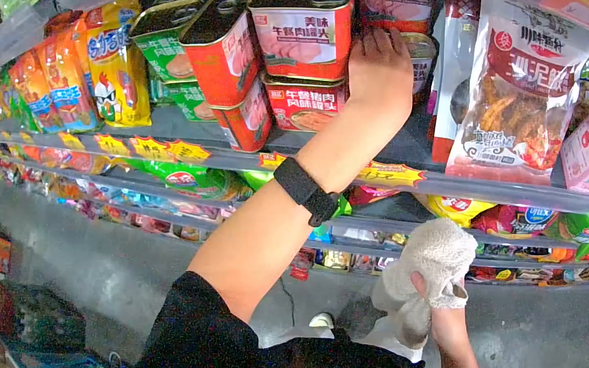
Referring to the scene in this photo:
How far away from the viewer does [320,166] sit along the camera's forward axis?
239mm

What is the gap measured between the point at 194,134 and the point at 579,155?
0.545 meters

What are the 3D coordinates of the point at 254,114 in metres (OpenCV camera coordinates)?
(-0.049, -0.082, 0.347)

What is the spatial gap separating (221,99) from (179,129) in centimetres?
17.2

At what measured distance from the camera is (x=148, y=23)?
11.03 inches

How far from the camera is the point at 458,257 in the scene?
0.284 m

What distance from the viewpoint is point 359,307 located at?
1.183 meters

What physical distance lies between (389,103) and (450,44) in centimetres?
12.7

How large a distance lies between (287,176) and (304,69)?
0.409 ft

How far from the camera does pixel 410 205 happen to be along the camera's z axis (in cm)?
55.7

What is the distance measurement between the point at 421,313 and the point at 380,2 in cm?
38.0

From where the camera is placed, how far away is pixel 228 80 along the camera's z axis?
27.7 cm

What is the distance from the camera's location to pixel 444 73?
29.9 cm

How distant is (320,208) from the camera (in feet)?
0.811

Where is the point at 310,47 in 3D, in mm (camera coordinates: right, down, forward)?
(11, -132, 269)

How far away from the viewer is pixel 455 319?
0.918 ft

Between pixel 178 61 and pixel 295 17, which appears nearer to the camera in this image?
pixel 295 17

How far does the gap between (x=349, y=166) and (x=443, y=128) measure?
0.534 ft

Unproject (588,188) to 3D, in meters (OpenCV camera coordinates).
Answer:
(0.399, 0.006, 0.259)
